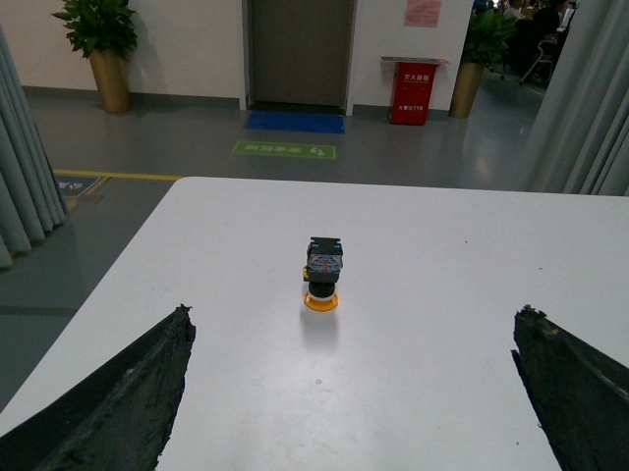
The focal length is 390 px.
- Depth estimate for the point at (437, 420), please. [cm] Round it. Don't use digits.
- thirty-one centimetres
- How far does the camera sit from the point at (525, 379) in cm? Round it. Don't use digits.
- ten centimetres
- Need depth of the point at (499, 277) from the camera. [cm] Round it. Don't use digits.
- fifty centimetres
